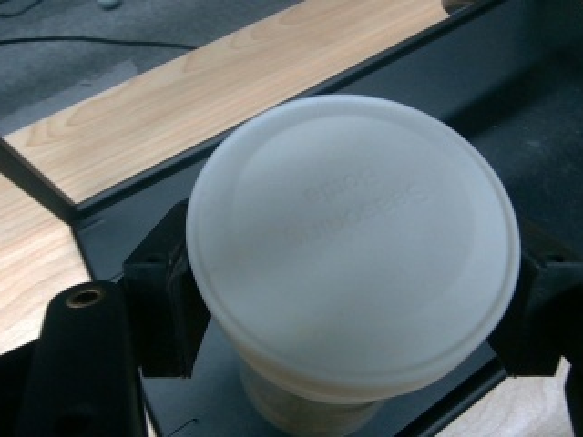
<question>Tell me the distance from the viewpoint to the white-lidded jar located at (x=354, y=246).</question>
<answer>Approx. 8 cm</answer>
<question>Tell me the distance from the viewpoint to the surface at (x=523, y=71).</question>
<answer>Approx. 29 cm</answer>
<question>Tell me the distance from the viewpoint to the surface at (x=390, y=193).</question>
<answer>Approx. 8 cm</answer>
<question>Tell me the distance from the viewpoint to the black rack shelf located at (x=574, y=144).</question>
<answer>Approx. 26 cm</answer>
